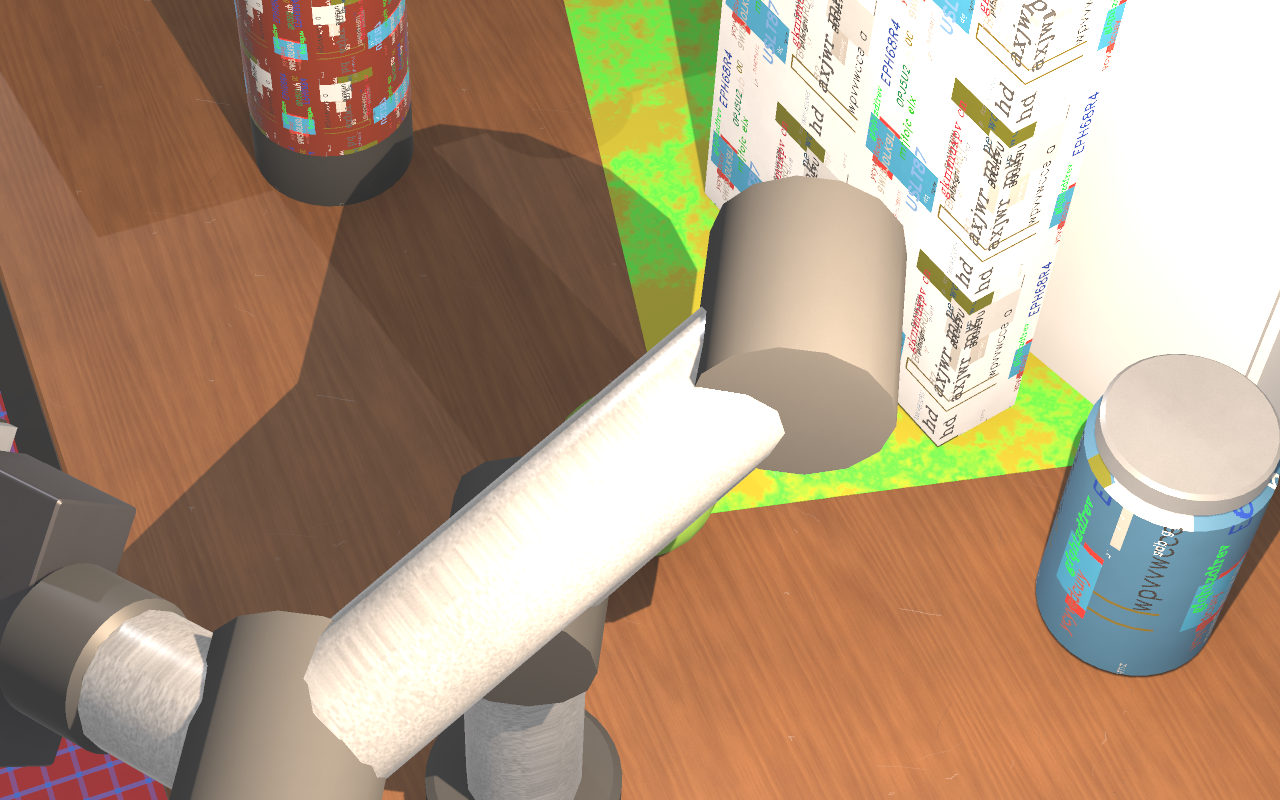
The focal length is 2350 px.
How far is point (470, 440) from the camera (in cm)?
119.1
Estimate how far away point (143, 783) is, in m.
2.078
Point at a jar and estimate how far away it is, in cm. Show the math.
Position in the image: (1158, 513)
Endpoints: (1069, 475), (1245, 553)
Span in the image = √((1245 - 1069)² + (553 - 475)²) = 193 px
Physical span ≈ 8.5 cm
Distance = focal length · physical span / span in the image = 2350 · 8.5 / 193 = 103.5 cm
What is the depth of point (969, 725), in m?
1.103
